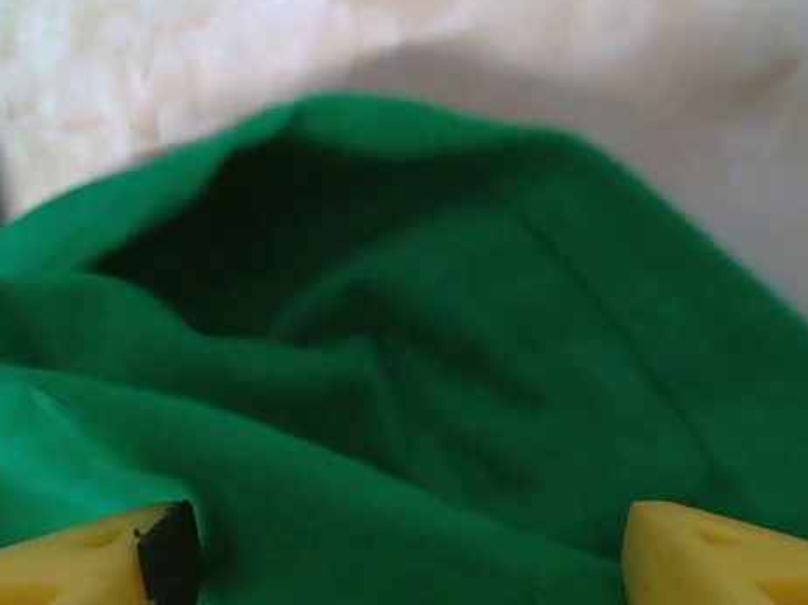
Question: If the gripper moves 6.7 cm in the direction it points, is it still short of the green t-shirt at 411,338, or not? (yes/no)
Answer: No

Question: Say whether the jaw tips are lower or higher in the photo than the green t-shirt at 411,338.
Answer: Lower

